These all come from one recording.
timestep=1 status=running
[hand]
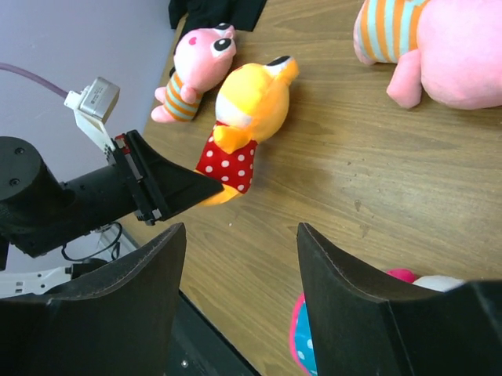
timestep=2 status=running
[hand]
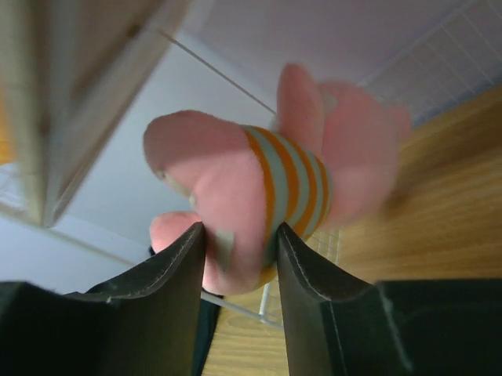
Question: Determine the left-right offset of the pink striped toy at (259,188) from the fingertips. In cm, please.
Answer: Something like 0.9 centimeters to the right.

